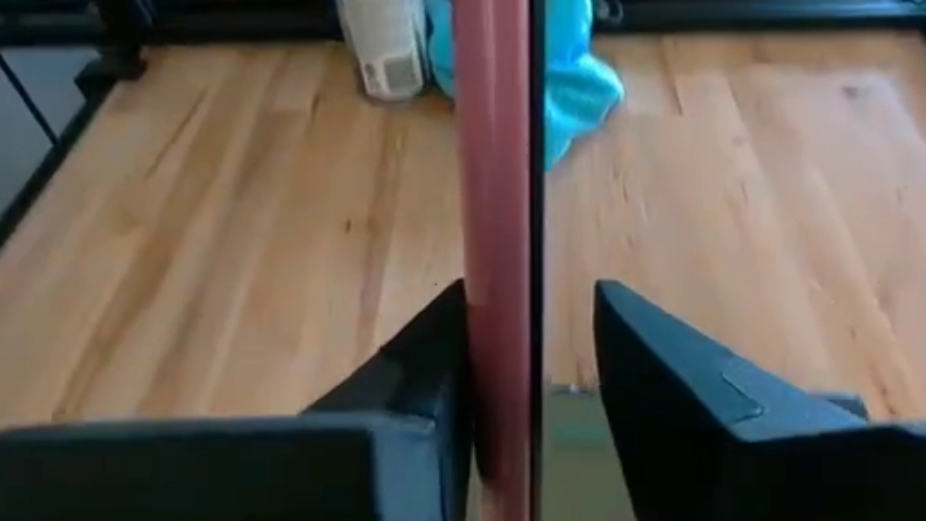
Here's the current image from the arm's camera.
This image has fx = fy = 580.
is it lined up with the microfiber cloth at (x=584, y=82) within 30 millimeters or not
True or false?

False.

